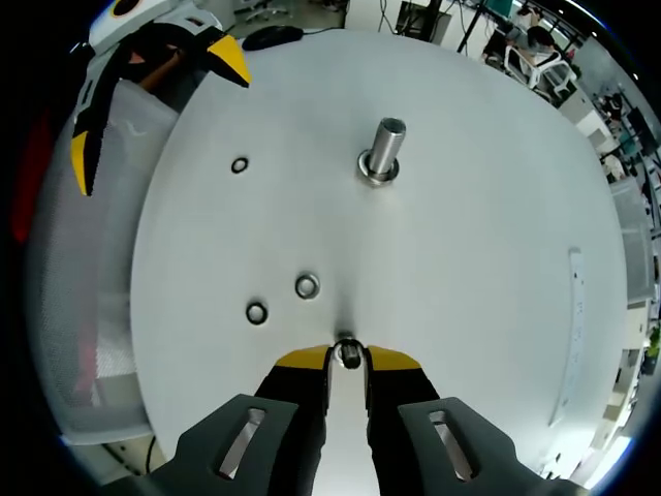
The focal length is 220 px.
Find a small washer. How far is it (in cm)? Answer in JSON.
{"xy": [306, 286], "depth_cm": 16.7}
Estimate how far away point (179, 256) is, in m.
0.17
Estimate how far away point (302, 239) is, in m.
0.17
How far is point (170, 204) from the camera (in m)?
0.18
